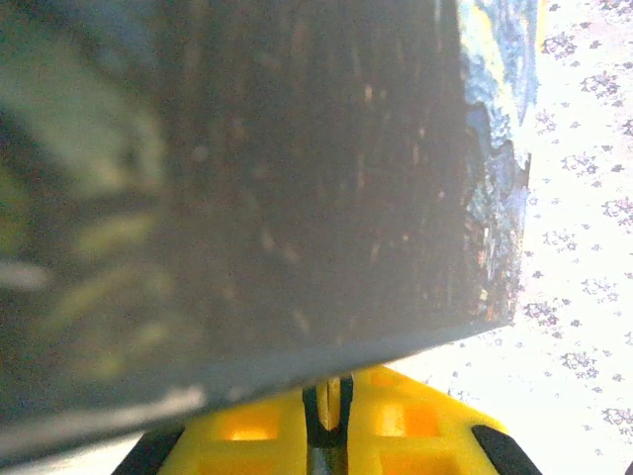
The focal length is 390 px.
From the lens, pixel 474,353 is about 65.1 centimetres away.
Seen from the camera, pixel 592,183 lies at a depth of 56.7 centimetres.
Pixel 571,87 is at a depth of 58.2 centimetres.
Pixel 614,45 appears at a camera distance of 55.4 centimetres.
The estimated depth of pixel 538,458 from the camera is 59.9 centimetres.
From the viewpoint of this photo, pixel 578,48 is 57.8 centimetres away.
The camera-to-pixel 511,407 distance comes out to 62.0 centimetres.
